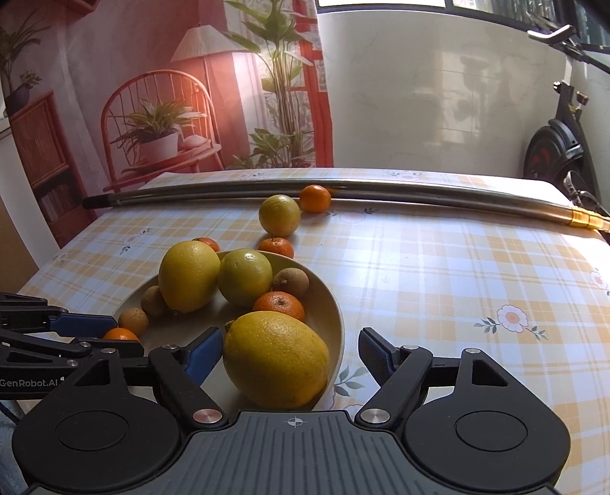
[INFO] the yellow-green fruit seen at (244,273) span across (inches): 1.7
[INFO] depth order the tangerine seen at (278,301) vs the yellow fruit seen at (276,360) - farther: tangerine
